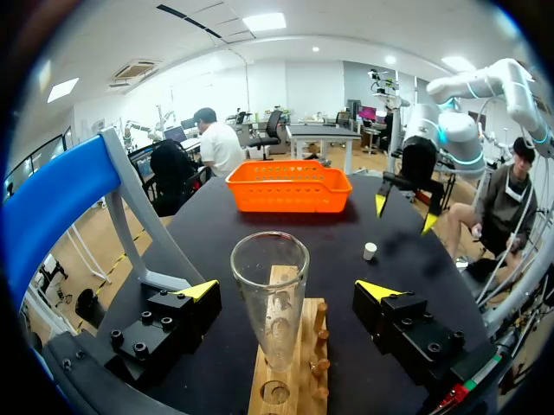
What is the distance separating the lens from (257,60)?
11.830 feet

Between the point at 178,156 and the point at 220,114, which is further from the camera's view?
the point at 220,114

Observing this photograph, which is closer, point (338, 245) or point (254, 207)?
point (338, 245)

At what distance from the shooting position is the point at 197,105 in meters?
4.402

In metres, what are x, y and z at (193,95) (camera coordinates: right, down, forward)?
(-2.837, -3.721, 4.214)

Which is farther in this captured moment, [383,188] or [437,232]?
[437,232]

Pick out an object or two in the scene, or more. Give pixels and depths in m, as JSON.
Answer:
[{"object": "rack", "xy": [305, 373], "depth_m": 0.150}]

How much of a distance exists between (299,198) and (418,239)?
0.297 meters

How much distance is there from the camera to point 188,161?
1047 millimetres

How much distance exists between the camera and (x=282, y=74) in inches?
151.44

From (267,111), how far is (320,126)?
2.535 meters

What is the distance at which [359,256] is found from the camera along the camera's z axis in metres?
0.316

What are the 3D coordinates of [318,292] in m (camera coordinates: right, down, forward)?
(0.050, 0.116, 0.260)

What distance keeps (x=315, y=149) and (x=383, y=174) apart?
350.6cm

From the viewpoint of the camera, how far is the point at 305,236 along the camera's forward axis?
373 mm

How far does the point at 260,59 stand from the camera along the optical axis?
11.745 ft

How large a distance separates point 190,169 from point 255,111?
13.842ft

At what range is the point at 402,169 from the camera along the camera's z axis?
0.998ft
